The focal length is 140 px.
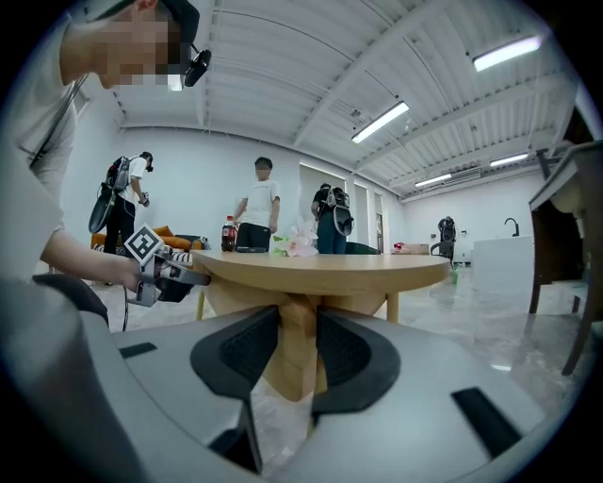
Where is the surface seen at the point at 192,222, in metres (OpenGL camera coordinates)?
(-1.780, 0.255, -2.063)

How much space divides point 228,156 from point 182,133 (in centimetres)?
114.0

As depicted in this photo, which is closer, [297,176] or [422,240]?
[297,176]

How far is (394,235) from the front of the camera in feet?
15.04

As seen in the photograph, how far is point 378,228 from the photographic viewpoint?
14.965ft

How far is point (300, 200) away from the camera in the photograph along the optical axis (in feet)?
10.08

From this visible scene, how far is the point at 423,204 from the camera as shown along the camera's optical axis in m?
4.26

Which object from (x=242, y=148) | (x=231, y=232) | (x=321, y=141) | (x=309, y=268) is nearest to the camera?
(x=309, y=268)

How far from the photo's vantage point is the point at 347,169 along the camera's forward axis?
3653mm

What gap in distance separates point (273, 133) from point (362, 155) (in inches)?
90.27

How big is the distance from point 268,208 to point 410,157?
404.0 cm

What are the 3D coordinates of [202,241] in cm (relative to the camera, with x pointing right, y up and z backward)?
(-123.1, -4.5, -161.1)

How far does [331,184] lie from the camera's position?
362.9 cm

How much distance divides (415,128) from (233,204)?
3986mm

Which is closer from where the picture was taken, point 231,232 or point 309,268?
point 309,268

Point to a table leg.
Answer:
[293,363]

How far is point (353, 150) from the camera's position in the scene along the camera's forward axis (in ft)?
10.36

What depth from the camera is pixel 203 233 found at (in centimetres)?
213.0
